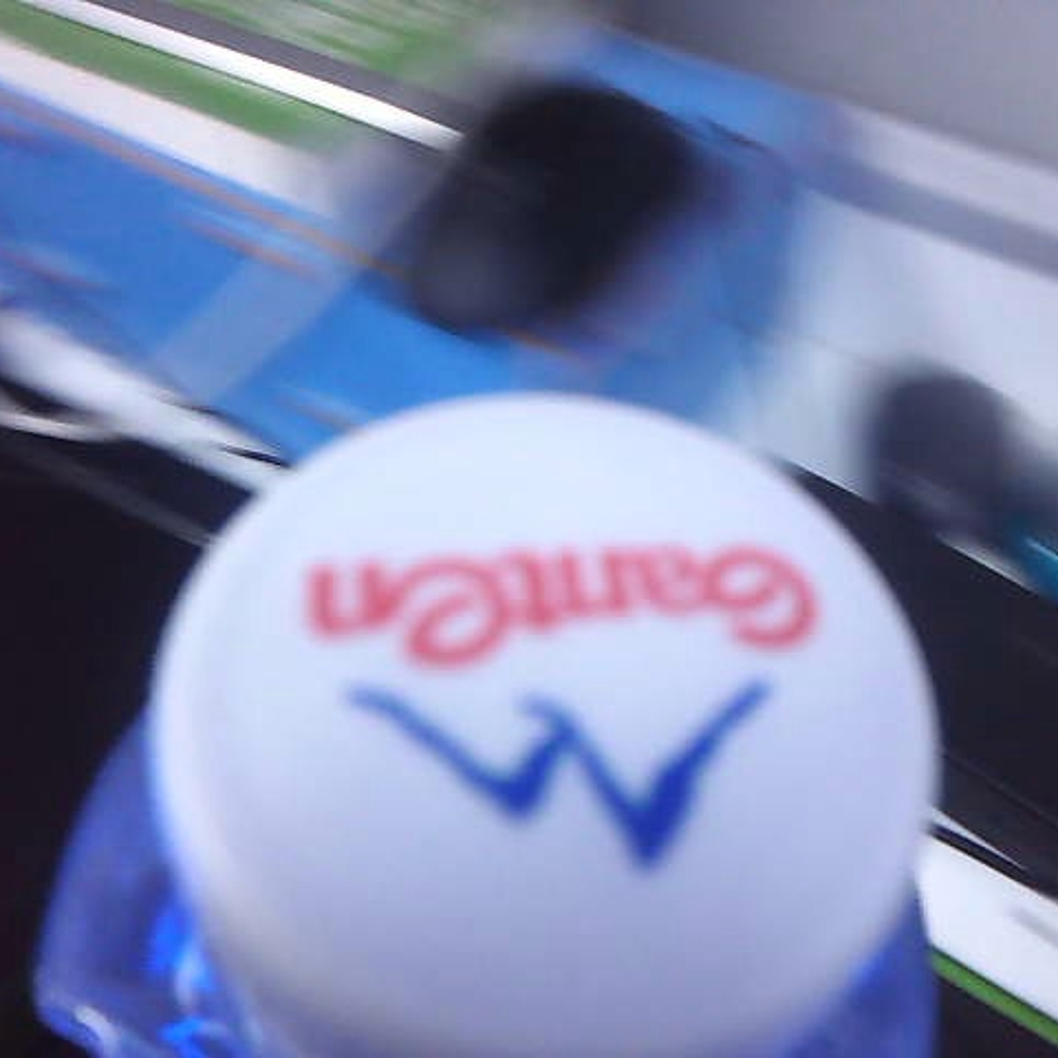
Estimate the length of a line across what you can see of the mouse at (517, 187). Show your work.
Physical size ≈ 6.0 cm
Edge pixels: (465, 136), (609, 279)
Size in the image = √((609 - 465)² + (279 - 136)²) = 203 px
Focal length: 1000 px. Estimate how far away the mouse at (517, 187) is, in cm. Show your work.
Distance from the camera = focal length · physical size / size in the image = 1000 · 6.0 / 203 = 29.6 cm
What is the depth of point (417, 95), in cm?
34.8
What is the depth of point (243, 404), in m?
0.394
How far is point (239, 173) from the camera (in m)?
0.333
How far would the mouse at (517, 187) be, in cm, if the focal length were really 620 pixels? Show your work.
Distance from the camera = focal length · physical size / size in the image = 620 · 6.0 / 203 = 18.3 cm
